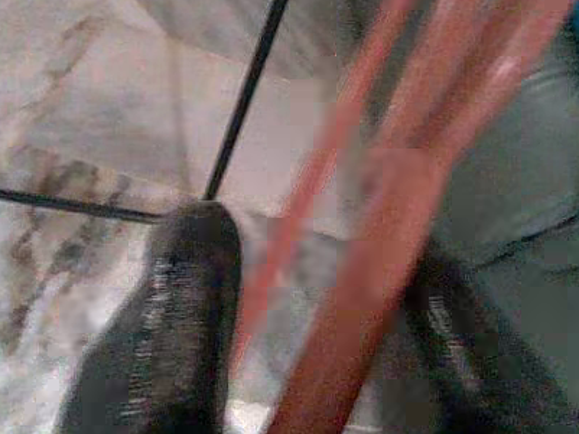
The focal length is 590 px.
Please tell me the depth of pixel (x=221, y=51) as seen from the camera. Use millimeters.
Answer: About 1087 mm.
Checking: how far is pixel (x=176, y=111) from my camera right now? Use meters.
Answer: About 0.982 m.
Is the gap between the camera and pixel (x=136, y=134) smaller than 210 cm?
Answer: Yes.
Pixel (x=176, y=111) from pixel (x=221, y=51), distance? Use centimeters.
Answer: About 18.0 cm.
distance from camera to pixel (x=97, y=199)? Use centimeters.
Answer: About 85.2 cm.
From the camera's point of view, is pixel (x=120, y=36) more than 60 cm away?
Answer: Yes.
